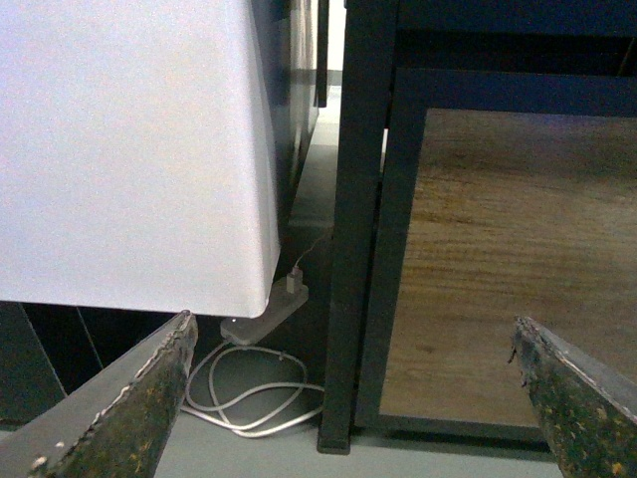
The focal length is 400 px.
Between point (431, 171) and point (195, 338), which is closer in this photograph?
point (195, 338)

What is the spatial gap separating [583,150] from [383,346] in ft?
0.988

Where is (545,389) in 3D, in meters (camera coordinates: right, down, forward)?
(0.050, 0.032, 0.085)

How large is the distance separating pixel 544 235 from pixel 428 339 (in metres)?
0.180

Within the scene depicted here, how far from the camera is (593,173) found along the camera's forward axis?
1.176 feet

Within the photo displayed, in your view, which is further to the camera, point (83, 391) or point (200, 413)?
point (200, 413)

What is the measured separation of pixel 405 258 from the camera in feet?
1.389

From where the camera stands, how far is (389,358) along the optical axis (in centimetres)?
51.1

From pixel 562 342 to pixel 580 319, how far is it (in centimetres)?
44.0

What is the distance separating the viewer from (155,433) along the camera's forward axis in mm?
80

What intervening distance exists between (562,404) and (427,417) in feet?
1.799

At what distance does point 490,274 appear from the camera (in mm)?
425

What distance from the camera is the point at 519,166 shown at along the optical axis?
0.360 meters

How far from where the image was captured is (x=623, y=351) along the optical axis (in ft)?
1.527

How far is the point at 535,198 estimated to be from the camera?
0.375m

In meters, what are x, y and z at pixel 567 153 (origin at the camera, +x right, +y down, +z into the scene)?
(0.223, -0.079, 0.350)

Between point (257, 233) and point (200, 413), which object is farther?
point (200, 413)
